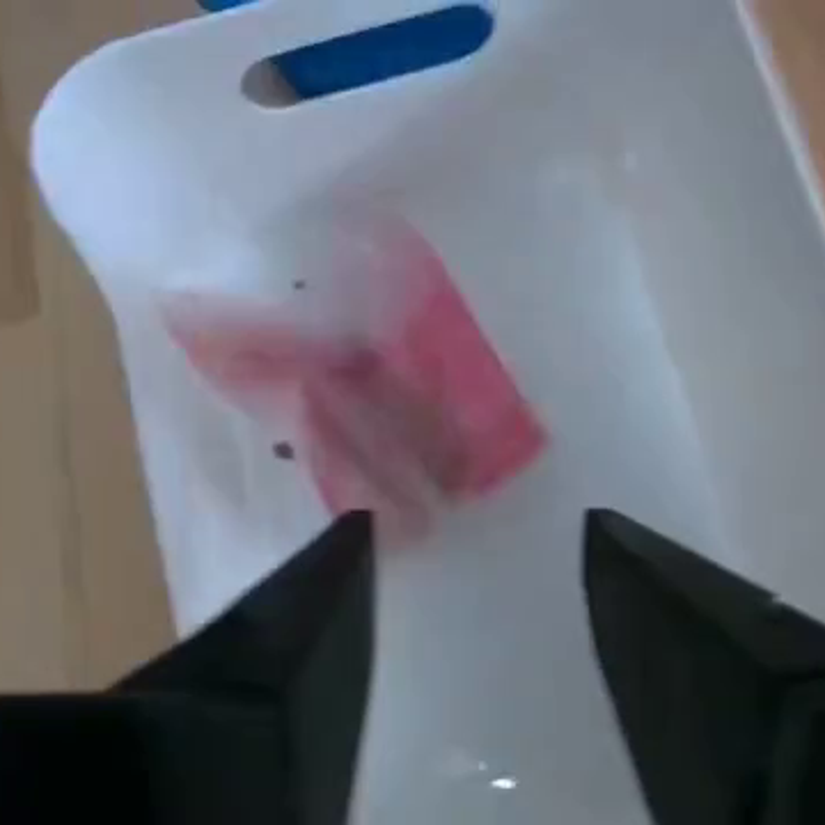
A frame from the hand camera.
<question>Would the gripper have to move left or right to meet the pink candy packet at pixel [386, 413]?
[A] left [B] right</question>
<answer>A</answer>
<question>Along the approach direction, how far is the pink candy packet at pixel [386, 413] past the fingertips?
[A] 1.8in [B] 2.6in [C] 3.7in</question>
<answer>C</answer>
